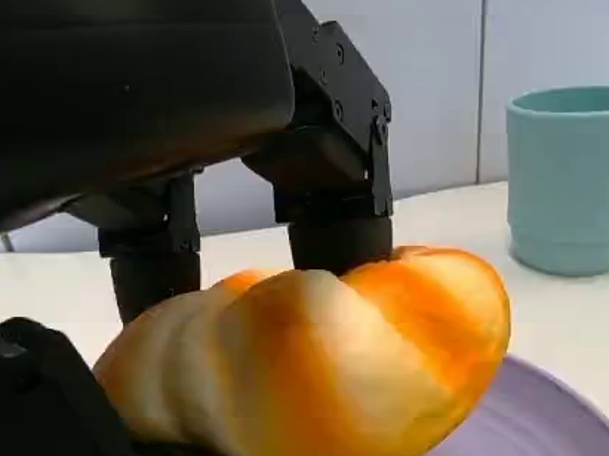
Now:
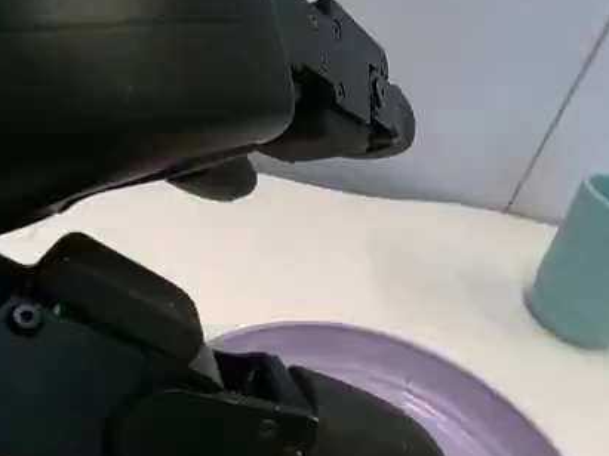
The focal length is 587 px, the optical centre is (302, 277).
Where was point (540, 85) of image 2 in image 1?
[447, 46]
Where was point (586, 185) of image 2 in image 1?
[509, 107]
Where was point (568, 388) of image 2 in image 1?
[581, 322]
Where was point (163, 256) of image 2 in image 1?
hidden
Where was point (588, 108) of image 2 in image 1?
[508, 49]
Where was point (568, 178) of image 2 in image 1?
hidden
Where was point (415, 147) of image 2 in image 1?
hidden
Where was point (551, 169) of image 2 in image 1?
[503, 123]
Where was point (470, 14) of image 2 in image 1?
[346, 7]
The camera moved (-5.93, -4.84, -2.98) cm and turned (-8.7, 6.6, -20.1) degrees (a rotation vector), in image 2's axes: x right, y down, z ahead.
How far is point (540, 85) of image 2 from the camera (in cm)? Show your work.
In image 1: (447, 46)
Lens distortion: small
Without the rotation = (447, 46) rotated by (8.7, -6.6, 20.1) degrees = (474, 3)
Disparity in y = 3 − 85 = -82 px
Pixels from centre = 3 − 277 = -274 px
Depth = (focal length × move down − pixels from centre × move ahead) / disparity = (587 × (-4.84) − (-274) × (-2.98)) / (-82) = (-2841.08 − 816.52) / (-82) = -3657.6 / (-82) = 44.6 cm
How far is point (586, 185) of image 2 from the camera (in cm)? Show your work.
In image 1: (509, 107)
Lens distortion: small
Without the rotation = (509, 107) rotated by (8.7, -6.6, 20.1) degrees = (505, 89)
Disparity in y = 89 − 185 = -96 px
Pixels from centre = 89 − 277 = -188 px
Depth = (focal length × move down − pixels from centre × move ahead) / disparity = (587 × (-4.84) − (-188) × (-2.98)) / (-96) = (-2841.08 − 560.24) / (-96) = -3401.32 / (-96) = 35.4 cm
